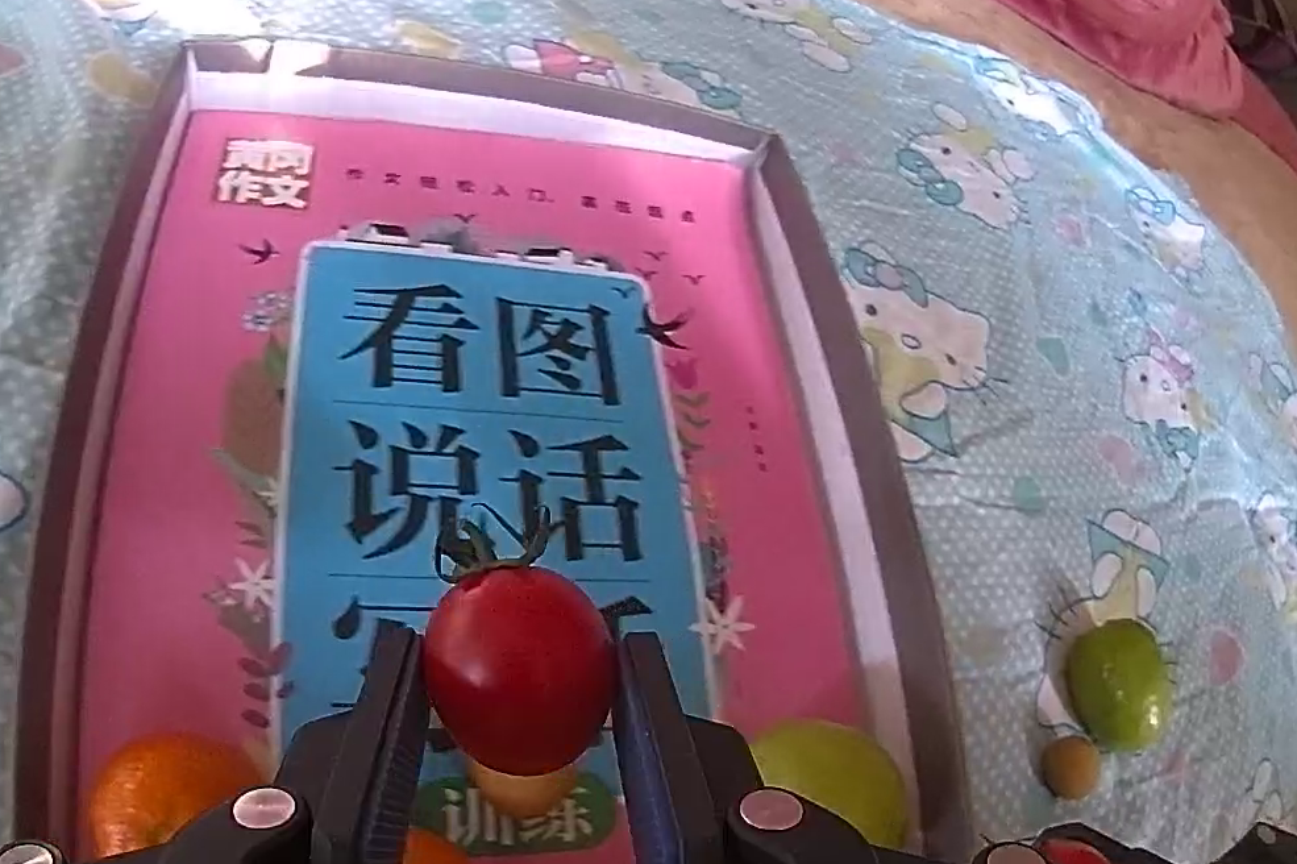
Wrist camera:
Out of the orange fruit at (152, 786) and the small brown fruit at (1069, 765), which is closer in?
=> That would be the orange fruit.
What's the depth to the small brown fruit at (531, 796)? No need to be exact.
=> It's 16 cm away.
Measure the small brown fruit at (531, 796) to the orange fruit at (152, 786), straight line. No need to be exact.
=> ~8 cm
